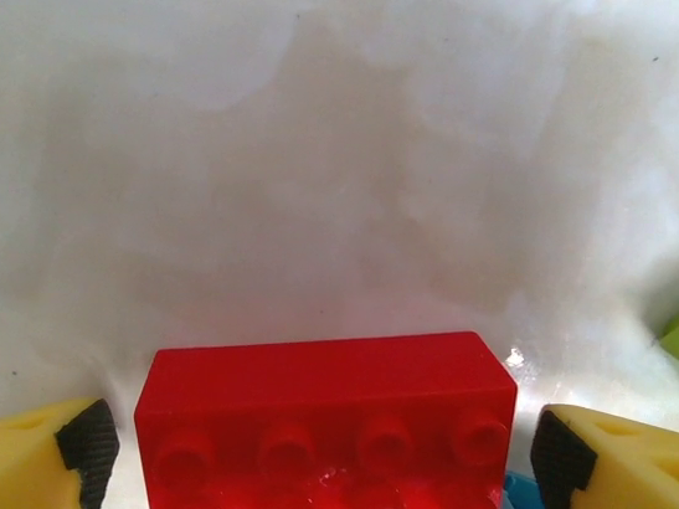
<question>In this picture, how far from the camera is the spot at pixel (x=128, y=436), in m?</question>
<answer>0.099 m, roughly.</answer>
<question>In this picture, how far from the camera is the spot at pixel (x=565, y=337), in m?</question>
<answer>0.105 m, roughly.</answer>
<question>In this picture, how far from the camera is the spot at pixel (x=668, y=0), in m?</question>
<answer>0.084 m, roughly.</answer>
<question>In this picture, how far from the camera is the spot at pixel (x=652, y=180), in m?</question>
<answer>0.095 m, roughly.</answer>
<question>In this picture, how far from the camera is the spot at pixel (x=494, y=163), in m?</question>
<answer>0.090 m, roughly.</answer>
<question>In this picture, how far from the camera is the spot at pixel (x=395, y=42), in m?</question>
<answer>0.080 m, roughly.</answer>
